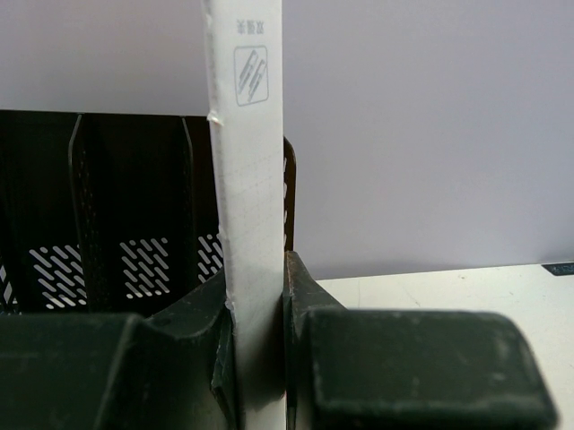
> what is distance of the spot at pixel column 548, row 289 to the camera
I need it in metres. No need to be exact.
0.63 metres.
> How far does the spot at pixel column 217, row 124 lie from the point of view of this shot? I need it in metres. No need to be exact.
0.07 metres.
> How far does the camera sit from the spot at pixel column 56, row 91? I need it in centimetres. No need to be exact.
34 centimetres.
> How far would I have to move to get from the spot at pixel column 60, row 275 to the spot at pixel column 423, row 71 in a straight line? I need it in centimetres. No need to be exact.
47 centimetres.
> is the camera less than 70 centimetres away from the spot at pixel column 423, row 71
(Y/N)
Y.
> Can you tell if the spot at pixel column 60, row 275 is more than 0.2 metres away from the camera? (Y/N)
Y.
